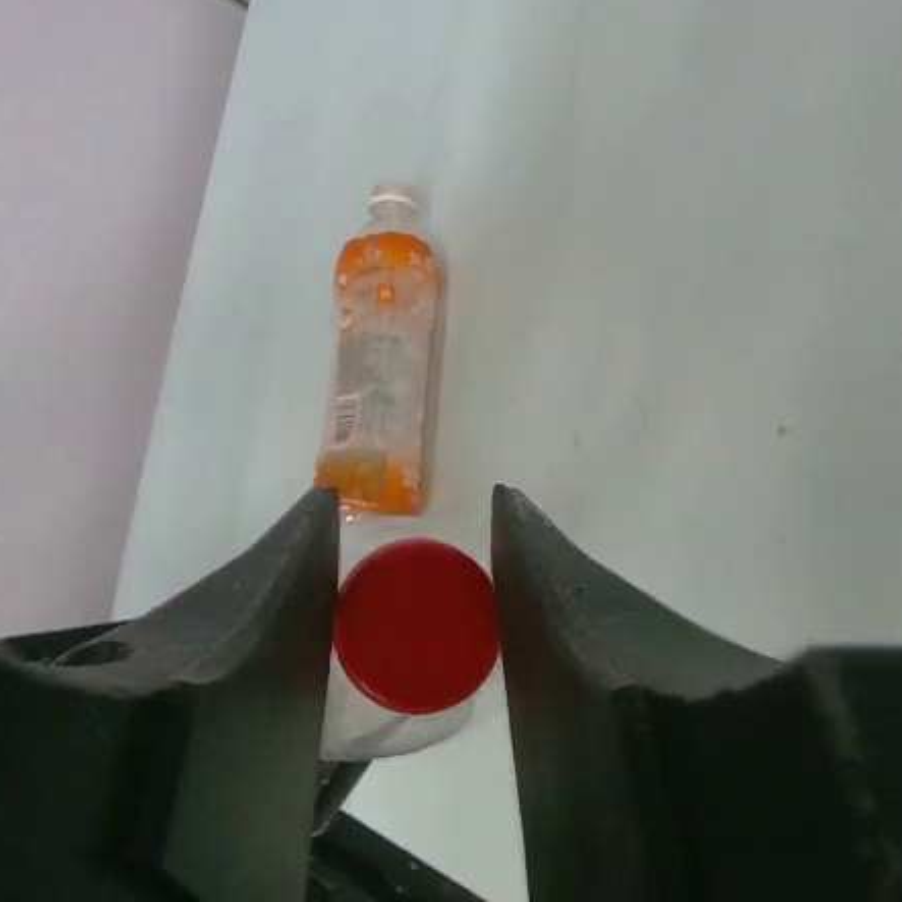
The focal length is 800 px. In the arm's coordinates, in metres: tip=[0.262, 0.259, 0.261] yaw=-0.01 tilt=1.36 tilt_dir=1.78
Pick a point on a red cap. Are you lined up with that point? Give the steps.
Red cap: pixel (418, 646)
Going straight down, the gripper lands at: (865, 617)
Error right in the image ≈ -0.001 m
Error up in the image ≈ -0.024 m
Image right, in the arm's axes = (cos(yaw), sin(yaw)) = (cos(-0.01), sin(-0.01)) = (1.000, -0.010)
Image up, in the arm's axes = (-sin(yaw), cos(yaw)) = (0.010, 1.000)
Move = error right * image right + error up * image up = -0.001 * (1.000, -0.010) + (-0.024) * (0.010, 1.000) = (-0.001, -0.024) m
New position = tip + move = (0.262, 0.259) + (-0.001, -0.024) = (0.261, 0.235) m
Length of the move = sqrt((-0.001)^2 + (-0.024)^2) = 0.024 m
Lined up (within 0.02 m)? 0.024 >= 0.02, so no
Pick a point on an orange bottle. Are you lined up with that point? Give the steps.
Orange bottle: pixel (385, 271)
Going straight down, the gripper lands at: (865, 617)
Error right in the image ≈ -0.202 m
Error up in the image ≈ 0.214 m
Image right, in the arm's axes = (cos(yaw), sin(yaw)) = (cos(-0.01), sin(-0.01)) = (1.000, -0.010)
Image up, in the arm's axes = (-sin(yaw), cos(yaw)) = (0.010, 1.000)
Move = error right * image right + error up * image up = -0.202 * (1.000, -0.010) + 0.214 * (0.010, 1.000) = (-0.200, 0.216) m
New position = tip + move = (0.262, 0.259) + (-0.200, 0.216) = (0.062, 0.475) m
Length of the move = sqrt((-0.200)^2 + 0.216^2) = 0.294 m
Lined up (within 0.02 m)? 0.294 >= 0.02, so no
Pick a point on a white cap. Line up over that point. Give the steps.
White cap: pixel (396, 190)
Going straight down, the gripper lands at: (865, 617)
Error right in the image ≈ -0.206 m
Error up in the image ≈ 0.280 m
Image right, in the arm's axes = (cos(yaw), sin(yaw)) = (cos(-0.01), sin(-0.01)) = (1.000, -0.010)
Image up, in the arm's axes = (-sin(yaw), cos(yaw)) = (0.010, 1.000)
Move = error right * image right + error up * image up = -0.206 * (1.000, -0.010) + 0.280 * (0.010, 1.000) = (-0.203, 0.282) m
New position = tip + move = (0.262, 0.259) + (-0.203, 0.282) = (0.059, 0.541) m
Length of the move = sqrt((-0.203)^2 + 0.282^2) = 0.347 m
Already lined up (within 0.02 m)? 0.347 >= 0.02, so no
